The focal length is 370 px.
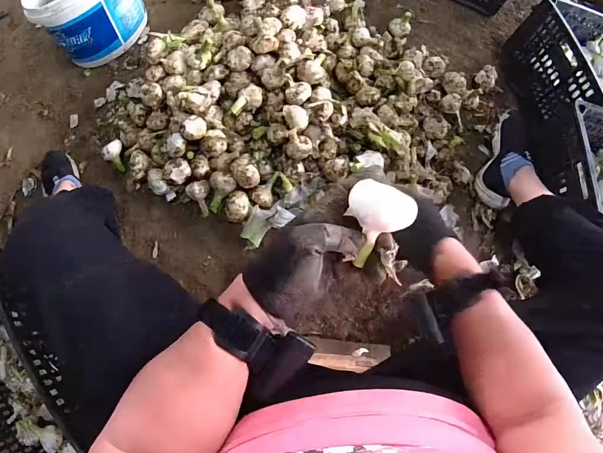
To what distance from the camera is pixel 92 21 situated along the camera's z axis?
22.88 inches

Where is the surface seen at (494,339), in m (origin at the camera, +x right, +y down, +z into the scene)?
(0.178, 0.103, 0.296)

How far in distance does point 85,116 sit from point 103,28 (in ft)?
0.643

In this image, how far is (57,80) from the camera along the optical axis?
705 millimetres

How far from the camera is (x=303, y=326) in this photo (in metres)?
0.634

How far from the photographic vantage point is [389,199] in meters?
0.308

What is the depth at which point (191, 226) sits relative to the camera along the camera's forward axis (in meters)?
0.668

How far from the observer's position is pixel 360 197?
1.010ft

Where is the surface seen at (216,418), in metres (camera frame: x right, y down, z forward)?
(-0.074, 0.154, 0.266)

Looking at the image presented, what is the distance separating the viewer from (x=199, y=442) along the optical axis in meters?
0.250

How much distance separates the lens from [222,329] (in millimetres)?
316

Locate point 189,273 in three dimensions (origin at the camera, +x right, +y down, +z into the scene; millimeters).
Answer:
(-207, 83, 652)

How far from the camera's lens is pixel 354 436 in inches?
8.92
